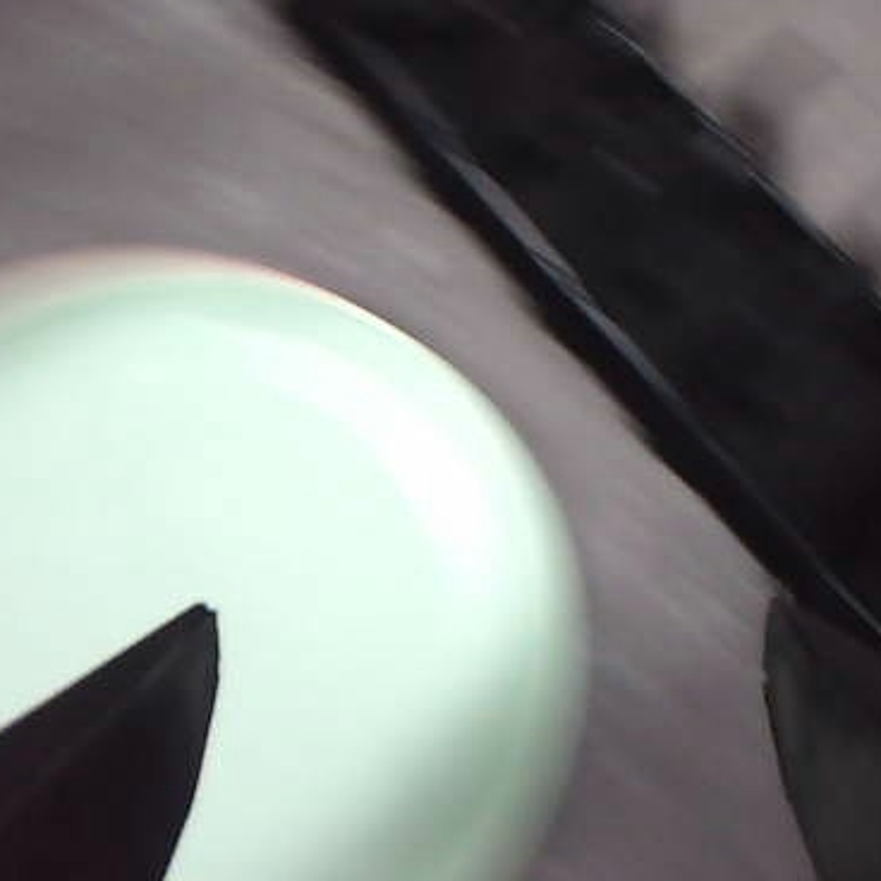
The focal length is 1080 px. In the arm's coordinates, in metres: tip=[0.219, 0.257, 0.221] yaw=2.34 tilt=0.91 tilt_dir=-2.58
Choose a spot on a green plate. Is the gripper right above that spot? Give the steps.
Green plate: at (187, 503)
Spot straight below the gripper: (294, 833)
Gap right in the picture ~ -0.040 m
Gap up in the picture ~ 0.085 m
Picture right, in the arm's axes = (cos(yaw), sin(yaw)) = (cos(2.34), sin(2.34)) = (-0.696, 0.718)
Picture up, in the arm's axes = (-sin(yaw), cos(yaw)) = (-0.718, -0.696)
Move = gap right * picture right + gap up * picture up = -0.040 * (-0.696, 0.718) + 0.085 * (-0.718, -0.696) = (-0.033, -0.088) m
Target = tip + move = (0.219, 0.257) + (-0.033, -0.088) = (0.186, 0.169) m
Length of the move = sqrt((-0.033)**2 + (-0.088)**2) = 0.094 m
Lined up (within 0.02 m)? 0.094 >= 0.02, so no
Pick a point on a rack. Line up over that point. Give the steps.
Rack: at (736, 338)
Spot straight below the gripper: (294, 833)
Gap right in the picture ~ 0.134 m
Gap up in the picture ~ 0.161 m
Picture right, in the arm's axes = (cos(yaw), sin(yaw)) = (cos(2.34), sin(2.34)) = (-0.696, 0.718)
Picture up, in the arm's axes = (-sin(yaw), cos(yaw)) = (-0.718, -0.696)
Move = gap right * picture right + gap up * picture up = 0.134 * (-0.696, 0.718) + 0.161 * (-0.718, -0.696) = (-0.209, -0.016) m
Target = tip + move = (0.219, 0.257) + (-0.209, -0.016) = (0.010, 0.241) m
Length of the move = sqrt((-0.209)**2 + (-0.016)**2) = 0.210 m
Already lined up (within 0.02 m)? 0.210 >= 0.02, so no
